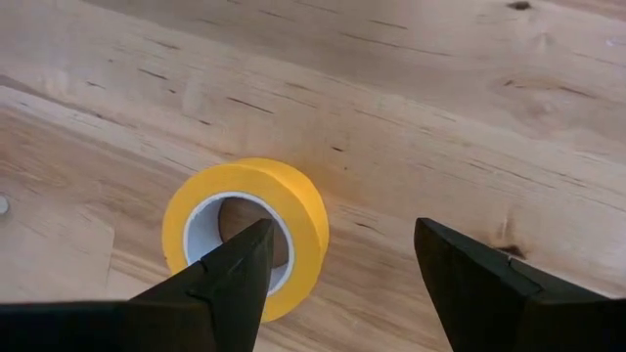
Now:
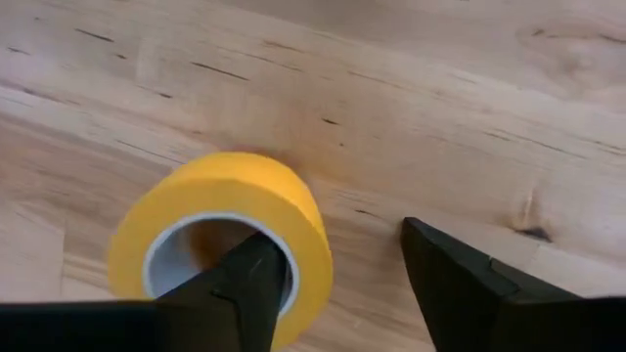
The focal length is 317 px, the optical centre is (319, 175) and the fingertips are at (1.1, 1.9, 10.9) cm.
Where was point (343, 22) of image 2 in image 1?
[350, 71]
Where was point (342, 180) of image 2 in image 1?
[346, 197]
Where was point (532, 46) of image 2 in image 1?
[503, 94]
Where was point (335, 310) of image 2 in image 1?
[336, 309]
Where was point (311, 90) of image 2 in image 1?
[323, 123]
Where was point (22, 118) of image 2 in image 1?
[92, 137]
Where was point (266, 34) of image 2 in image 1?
[287, 78]
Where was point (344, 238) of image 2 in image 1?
[345, 246]
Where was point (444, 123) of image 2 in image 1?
[431, 154]
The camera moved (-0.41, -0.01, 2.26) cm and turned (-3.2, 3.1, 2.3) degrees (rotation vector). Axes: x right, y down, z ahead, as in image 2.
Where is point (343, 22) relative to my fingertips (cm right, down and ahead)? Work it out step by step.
In image 1: (350, 71)
Lens distortion: small
With the camera's turn undone = (350, 71) rotated by (3.2, -3.1, -2.3) degrees = (329, 51)
Shift in y = 51 - 22 = 29 px
Pixels from centre = 51 - 175 = -124 px
Depth = (focal length * move down - pixels from centre * move ahead) / shift = (317 * (-0.01) - (-124) * 2.26) / 29 = (-3.17 - (-280.24)) / 29 = 277.07 / 29 = 9.6 cm
Right of the camera = (x - centre x) * depth / focal length = (343 - 319) * 9.6 / 317 = 0.7 cm
Down from the camera = (y - centre y) * depth / focal length = (22 - 175) * 9.6 / 317 = -4.6 cm
Offset = (right, down, depth) - fingertips = (0.7, -4.6, 9.6) - (1.1, 1.9, 10.9) = (-0.4, -6.5, -1.3) cm
Between the fingers? no
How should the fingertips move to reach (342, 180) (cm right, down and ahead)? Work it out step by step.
In image 1: (346, 197)
Lens distortion: small
With the camera's turn undone = (346, 197) rotated by (3.2, -3.1, -2.3) degrees = (329, 178)
Shift in x = 329 - 342 = -13 px
Pixels from centre = 329 - 319 = 10 px
Depth = (focal length * move right - pixels from centre * move ahead) / shift = (317 * (-0.41) - 10 * 2.26) / (-13) = (-129.97 - 22.6) / (-13) = -152.57 / (-13) = 11.7 cm
Right of the camera = (x - centre x) * depth / focal length = (342 - 319) * 11.7 / 317 = 0.8 cm
Down from the camera = (y - centre y) * depth / focal length = (180 - 175) * 11.7 / 317 = 0.2 cm
Offset = (right, down, depth) - fingertips = (0.8, 0.2, 11.7) - (1.1, 1.9, 10.9) = (-0.3, -1.7, 0.8) cm
Between the fingers? maybe
